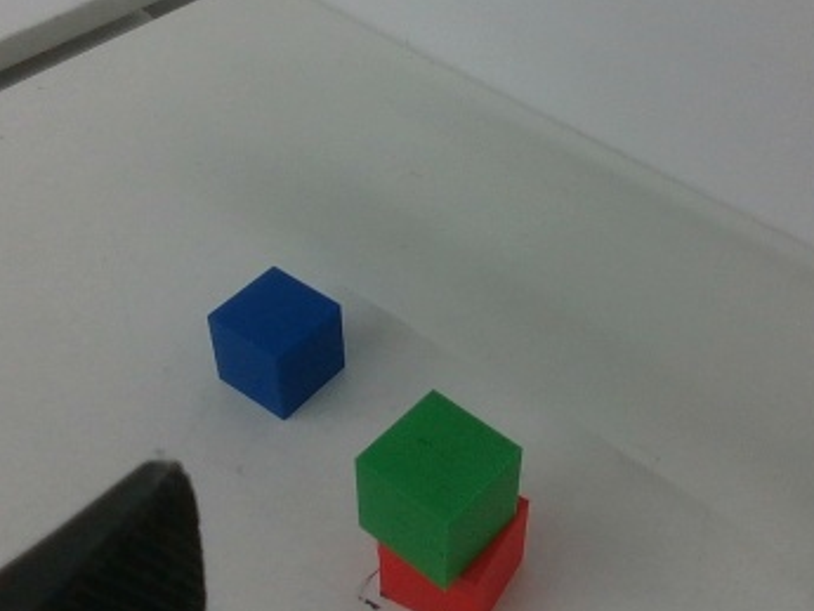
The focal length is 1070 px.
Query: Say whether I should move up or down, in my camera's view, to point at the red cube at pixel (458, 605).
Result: Down.
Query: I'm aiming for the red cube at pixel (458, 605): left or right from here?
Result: Left.
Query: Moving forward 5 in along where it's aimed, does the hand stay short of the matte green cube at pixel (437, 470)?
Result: Yes.
